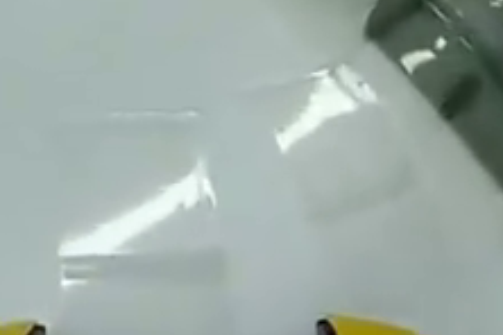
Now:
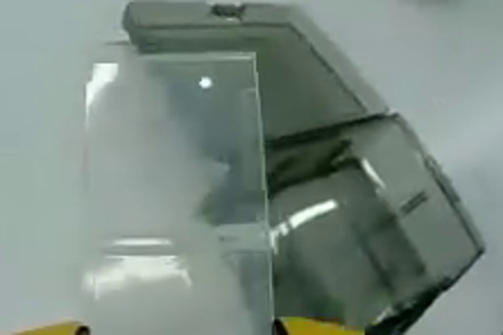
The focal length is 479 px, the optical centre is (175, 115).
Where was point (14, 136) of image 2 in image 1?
[133, 8]
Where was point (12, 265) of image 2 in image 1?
[179, 147]
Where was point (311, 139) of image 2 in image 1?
out of view
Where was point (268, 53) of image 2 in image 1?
out of view
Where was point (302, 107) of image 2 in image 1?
out of view
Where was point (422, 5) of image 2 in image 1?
out of view
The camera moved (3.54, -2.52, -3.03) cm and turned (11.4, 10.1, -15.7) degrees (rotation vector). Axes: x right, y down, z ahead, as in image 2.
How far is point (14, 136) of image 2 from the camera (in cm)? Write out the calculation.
In image 1: (133, 8)
Lens distortion: too large to triangulate
Depth ~ 23.2 cm
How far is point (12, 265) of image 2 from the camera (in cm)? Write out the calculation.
In image 1: (179, 147)
Lens distortion: too large to triangulate
Depth ~ 19.1 cm
